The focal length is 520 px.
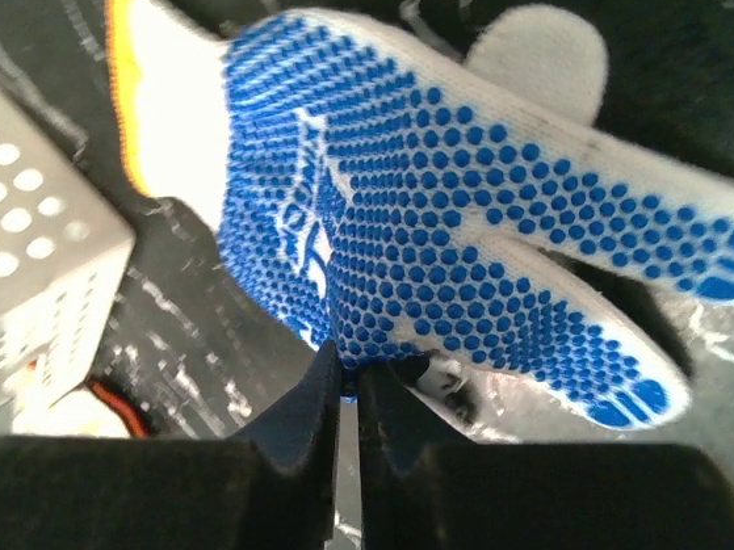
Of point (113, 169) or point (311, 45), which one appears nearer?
point (311, 45)

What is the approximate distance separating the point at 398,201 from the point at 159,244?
15.5 cm

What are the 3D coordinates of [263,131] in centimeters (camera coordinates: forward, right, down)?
(14.3, -2.9, -4.0)

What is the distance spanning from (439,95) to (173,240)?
155 millimetres

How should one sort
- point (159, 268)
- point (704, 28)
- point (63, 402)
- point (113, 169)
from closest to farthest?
point (704, 28) < point (113, 169) < point (159, 268) < point (63, 402)

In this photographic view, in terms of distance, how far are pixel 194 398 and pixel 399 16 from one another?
24.3 centimetres

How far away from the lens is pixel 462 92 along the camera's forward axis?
101 mm

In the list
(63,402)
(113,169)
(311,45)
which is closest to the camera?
(311,45)

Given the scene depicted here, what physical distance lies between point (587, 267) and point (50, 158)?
225 millimetres

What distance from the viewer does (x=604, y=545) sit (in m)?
0.029

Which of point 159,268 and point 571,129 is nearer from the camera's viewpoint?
point 571,129

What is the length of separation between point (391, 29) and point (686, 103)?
0.196 ft

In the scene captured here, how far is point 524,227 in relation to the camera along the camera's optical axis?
105 mm

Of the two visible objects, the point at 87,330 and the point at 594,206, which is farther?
the point at 87,330

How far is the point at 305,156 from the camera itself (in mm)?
136

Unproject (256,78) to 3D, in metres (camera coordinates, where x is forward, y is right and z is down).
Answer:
(0.133, -0.029, -0.051)

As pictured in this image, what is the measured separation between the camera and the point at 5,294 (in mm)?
188

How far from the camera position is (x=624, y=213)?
3.98 inches

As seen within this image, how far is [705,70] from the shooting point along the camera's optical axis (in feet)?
0.313

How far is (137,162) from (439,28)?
12.1 centimetres

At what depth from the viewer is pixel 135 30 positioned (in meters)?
0.154

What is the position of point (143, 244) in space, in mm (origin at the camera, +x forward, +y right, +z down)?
(237, -103, -14)

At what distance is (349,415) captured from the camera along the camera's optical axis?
0.387 feet
